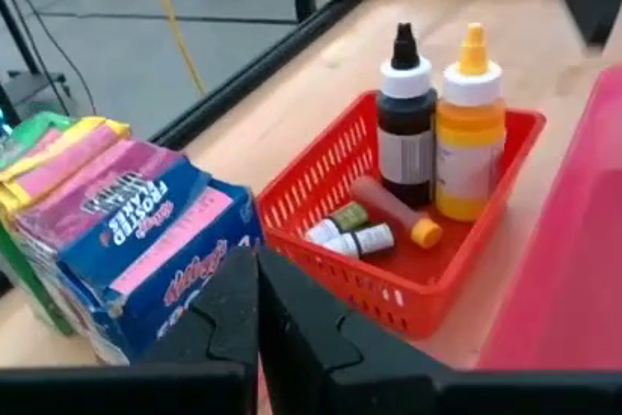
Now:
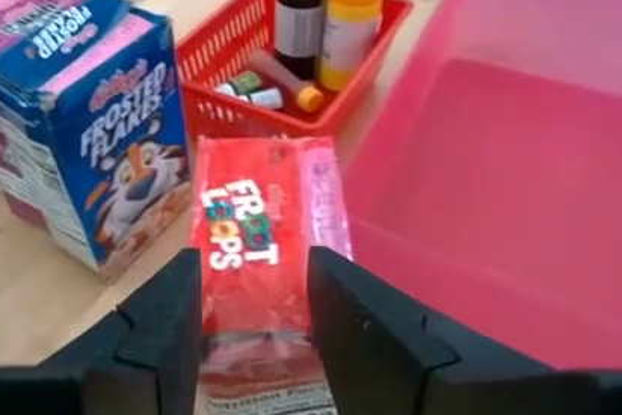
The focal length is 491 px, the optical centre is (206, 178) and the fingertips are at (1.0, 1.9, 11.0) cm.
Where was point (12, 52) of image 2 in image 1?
[88, 239]
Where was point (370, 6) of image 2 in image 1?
[489, 129]
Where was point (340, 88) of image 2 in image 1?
[463, 219]
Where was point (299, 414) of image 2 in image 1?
out of view
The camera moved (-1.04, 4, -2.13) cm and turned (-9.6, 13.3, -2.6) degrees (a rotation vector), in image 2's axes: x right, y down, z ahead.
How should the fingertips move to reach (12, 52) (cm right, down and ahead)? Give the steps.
Same point in image 1: (88, 239)
Lens distortion: small
Without the rotation = (88, 239) rotated by (9.6, -13.3, 2.6) degrees = (-42, 149)
Shift in y = 149 − 52 = 97 px
Pixels from centre = 149 − 178 = -29 px
Depth = (focal length × move down − pixels from centre × move ahead) / shift = (491 × 4 − (-29) × (-2.13)) / 97 = (1964 − 61.77) / 97 = 1902.23 / 97 = 19.6 cm
Right of the camera = (x − centre x) × depth / focal length = (12 − 206) × 19.6 / 491 = -7.7 cm
Down from the camera = (y − centre y) × depth / focal length = (52 − 178) × 19.6 / 491 = -5.0 cm
Offset = (right, down, depth) − fingertips = (-7.7, -5.0, 19.6) − (1.0, 1.9, 11.0) = (-8.7, -6.9, 8.6) cm
Between the fingers? no
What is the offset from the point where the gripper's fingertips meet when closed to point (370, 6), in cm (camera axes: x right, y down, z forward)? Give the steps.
Same point in image 1: (489, 129)
Lens distortion: small
Without the rotation = (489, 129) rotated by (9.6, -13.3, 2.6) degrees = (362, 62)
Shift in y = 62 − 6 = 56 px
Pixels from centre = 62 − 178 = -116 px
Depth = (focal length × move down − pixels from centre × move ahead) / shift = (491 × 4 − (-116) × (-2.13)) / 56 = (1964 − 247.08) / 56 = 1716.92 / 56 = 30.7 cm
Right of the camera = (x − centre x) × depth / focal length = (370 − 206) × 30.7 / 491 = 10.3 cm
Down from the camera = (y − centre y) × depth / focal length = (6 − 178) × 30.7 / 491 = -10.8 cm
Offset = (right, down, depth) − fingertips = (10.3, -10.8, 30.7) − (1.0, 1.9, 11.0) = (9.3, -12.7, 19.7) cm
Between the fingers? no
